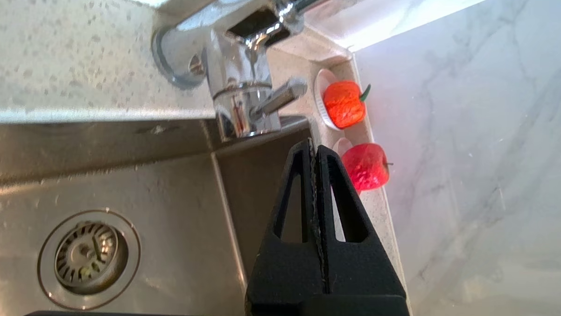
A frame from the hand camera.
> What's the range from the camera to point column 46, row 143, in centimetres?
22.5 cm
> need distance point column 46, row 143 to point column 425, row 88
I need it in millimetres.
506 mm
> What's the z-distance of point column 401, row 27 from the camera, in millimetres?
490 mm
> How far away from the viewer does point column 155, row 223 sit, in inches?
17.9 in
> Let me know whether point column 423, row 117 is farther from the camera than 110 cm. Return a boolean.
false
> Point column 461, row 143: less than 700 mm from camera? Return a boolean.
true
